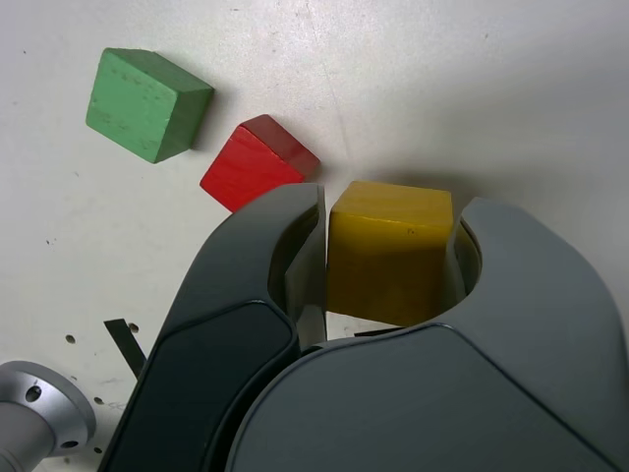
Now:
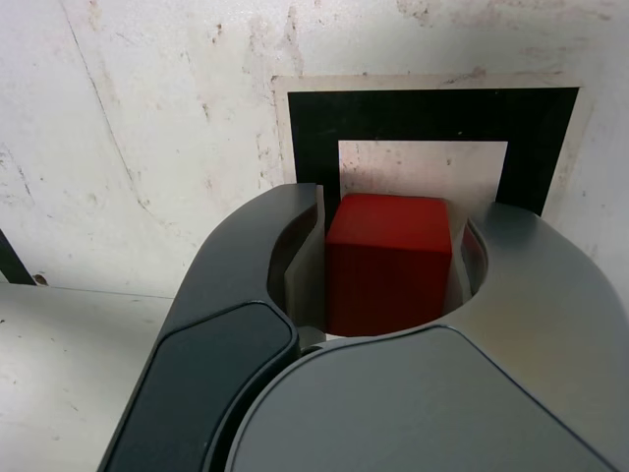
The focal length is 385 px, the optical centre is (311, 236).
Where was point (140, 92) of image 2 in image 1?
hidden
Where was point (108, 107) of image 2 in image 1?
hidden
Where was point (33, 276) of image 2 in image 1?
hidden
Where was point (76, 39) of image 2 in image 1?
hidden
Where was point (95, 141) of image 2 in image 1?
hidden
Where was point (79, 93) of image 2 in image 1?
hidden
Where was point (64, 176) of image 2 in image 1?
hidden
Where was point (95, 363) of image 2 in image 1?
out of view
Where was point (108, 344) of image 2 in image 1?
out of view
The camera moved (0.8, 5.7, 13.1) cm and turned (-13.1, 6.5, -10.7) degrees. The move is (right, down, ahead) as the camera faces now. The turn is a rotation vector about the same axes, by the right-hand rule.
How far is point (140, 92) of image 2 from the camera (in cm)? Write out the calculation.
In image 1: hidden, so can't triangulate
Depth ≈ 15.0 cm
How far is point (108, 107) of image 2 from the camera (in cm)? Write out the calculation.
In image 1: hidden, so can't triangulate
Depth ≈ 15.6 cm
